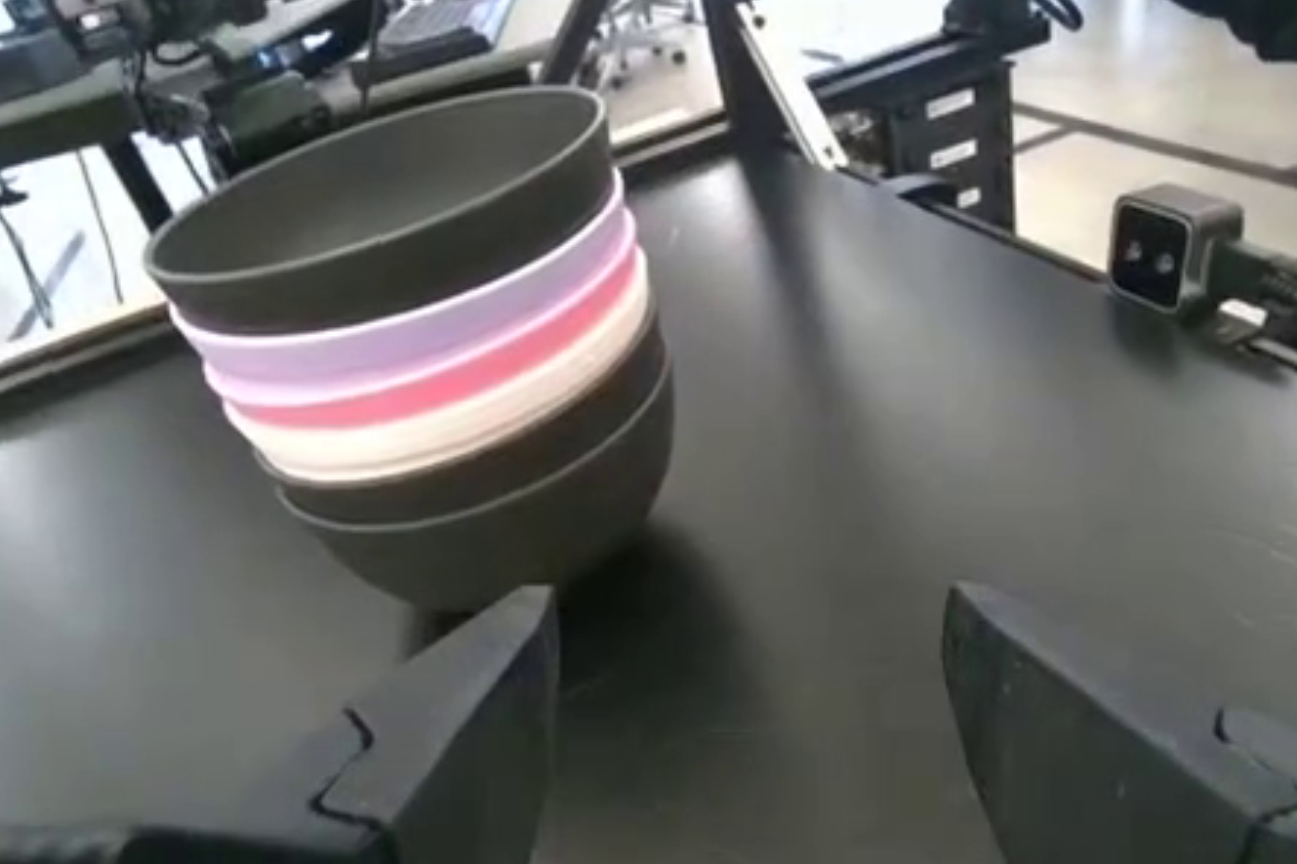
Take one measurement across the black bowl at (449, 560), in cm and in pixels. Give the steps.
Actual span ≈ 11.5 cm
Edge pixels: (351, 570), (669, 459)
Apparent span = sqrt((669 - 351)^2 + (570 - 459)^2) = 337 px
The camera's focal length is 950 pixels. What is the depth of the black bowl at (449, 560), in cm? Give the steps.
Depth = focal length * actual span / apparent span = 950 * 11.5 / 337 = 32.4 cm
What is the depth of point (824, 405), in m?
0.429
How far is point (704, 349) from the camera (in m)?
0.502
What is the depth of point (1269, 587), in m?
0.289
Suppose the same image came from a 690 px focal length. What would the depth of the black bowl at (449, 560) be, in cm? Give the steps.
Depth = focal length * actual span / apparent span = 690 * 11.5 / 337 = 23.5 cm
